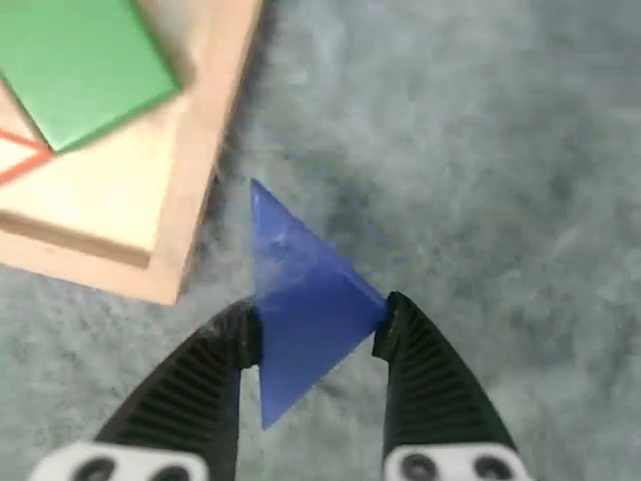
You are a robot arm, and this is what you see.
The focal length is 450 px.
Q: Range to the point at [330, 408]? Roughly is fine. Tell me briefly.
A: The camera sees the point at [330, 408] at a depth of 15 centimetres.
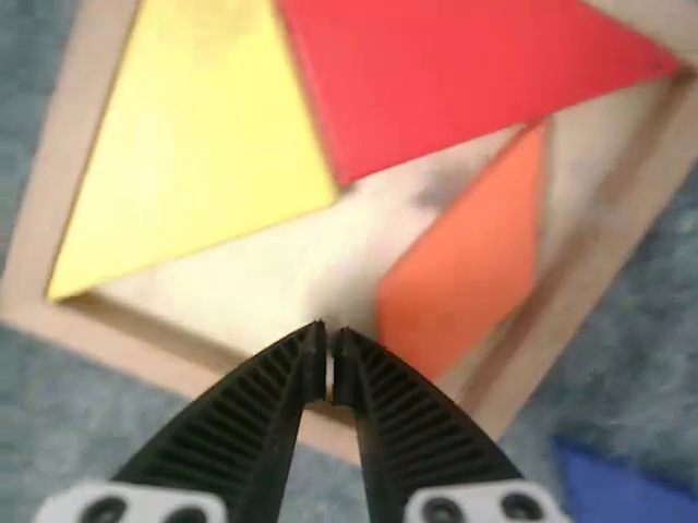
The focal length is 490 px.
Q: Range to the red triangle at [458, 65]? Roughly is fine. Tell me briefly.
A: The camera sees the red triangle at [458, 65] at a depth of 10 centimetres.
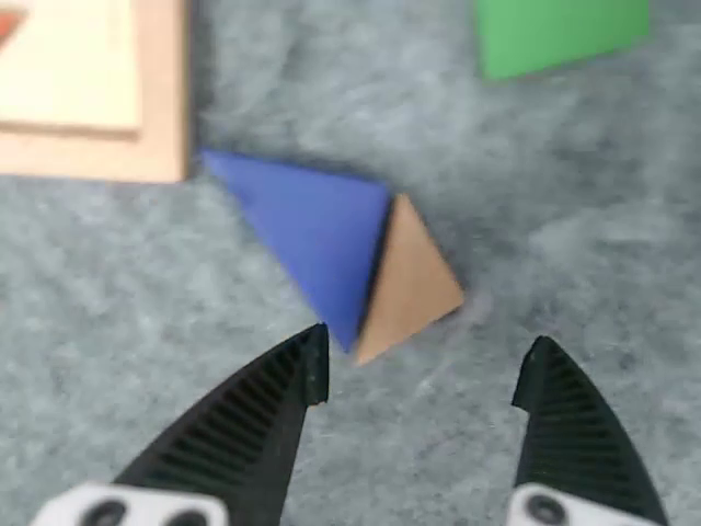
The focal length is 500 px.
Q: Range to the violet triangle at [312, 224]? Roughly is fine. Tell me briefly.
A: The camera sees the violet triangle at [312, 224] at a depth of 13 centimetres.
